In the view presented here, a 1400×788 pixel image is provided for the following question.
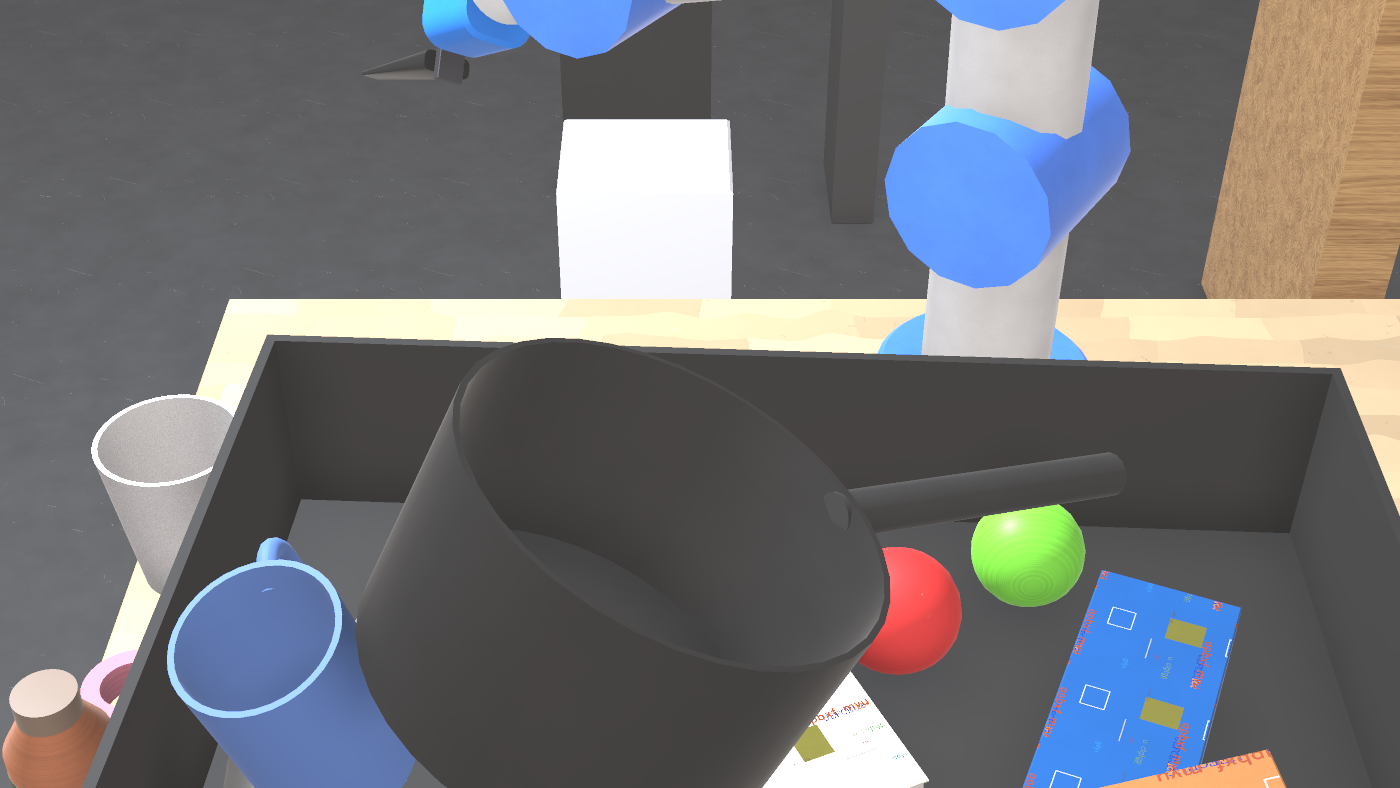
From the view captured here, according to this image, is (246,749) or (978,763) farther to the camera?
(978,763)

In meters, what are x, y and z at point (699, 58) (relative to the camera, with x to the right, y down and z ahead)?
(-0.001, -0.500, 2.696)

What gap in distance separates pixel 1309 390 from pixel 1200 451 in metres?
0.069

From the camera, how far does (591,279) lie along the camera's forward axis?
89.35 inches

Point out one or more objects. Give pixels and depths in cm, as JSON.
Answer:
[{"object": "pot", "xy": [653, 550], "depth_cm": 87.3}, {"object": "mug", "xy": [268, 658], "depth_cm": 81.8}]

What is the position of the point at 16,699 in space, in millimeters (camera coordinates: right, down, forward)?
(-310, 139, 821)

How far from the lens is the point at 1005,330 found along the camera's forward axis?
108.4cm

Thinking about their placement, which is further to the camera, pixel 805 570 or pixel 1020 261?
pixel 1020 261

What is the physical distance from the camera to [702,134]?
230.6cm

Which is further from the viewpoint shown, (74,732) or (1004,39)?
(1004,39)

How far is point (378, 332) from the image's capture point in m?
1.232

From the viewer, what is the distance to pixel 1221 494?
3.455 feet

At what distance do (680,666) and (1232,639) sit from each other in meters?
0.360

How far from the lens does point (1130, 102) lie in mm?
3101

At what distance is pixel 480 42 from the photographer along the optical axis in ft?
3.841

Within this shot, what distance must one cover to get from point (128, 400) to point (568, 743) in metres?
1.871

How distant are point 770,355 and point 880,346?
17.8 centimetres

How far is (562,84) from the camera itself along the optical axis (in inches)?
107.09
